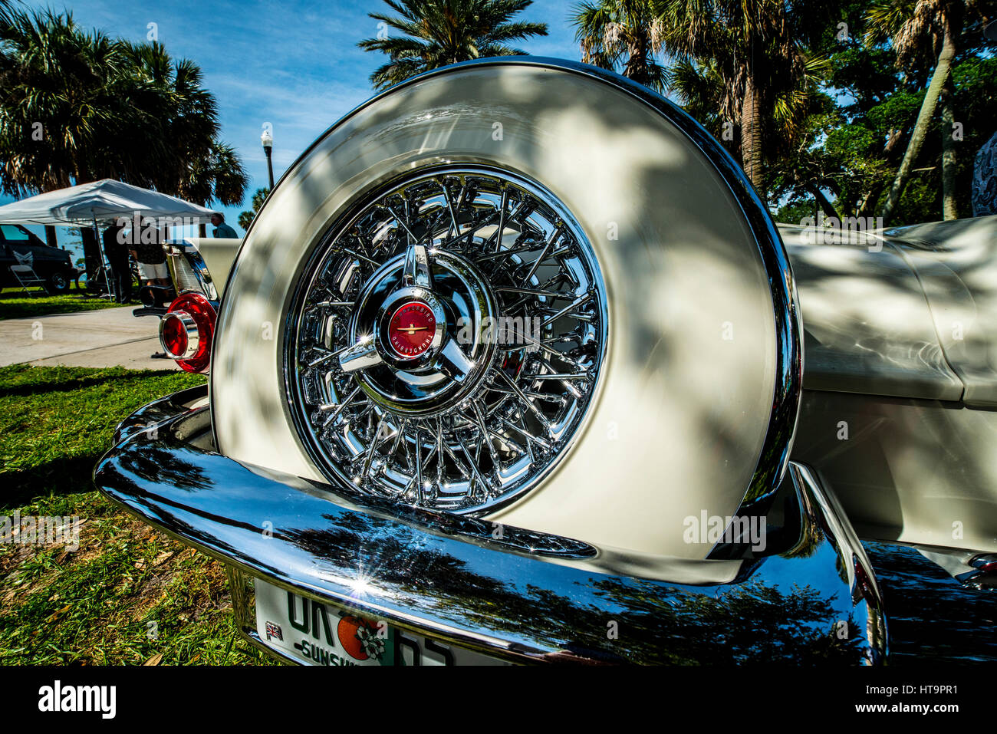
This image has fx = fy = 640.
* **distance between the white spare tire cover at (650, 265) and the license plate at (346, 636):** 20.5 inches.
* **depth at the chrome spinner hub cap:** 29.9 inches.
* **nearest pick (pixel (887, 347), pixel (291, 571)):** Pixel (291, 571).
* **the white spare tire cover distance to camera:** 25.1 inches.
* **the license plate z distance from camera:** 28.2 inches.
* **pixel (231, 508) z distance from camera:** 26.6 inches.
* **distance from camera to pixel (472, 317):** 30.4 inches.
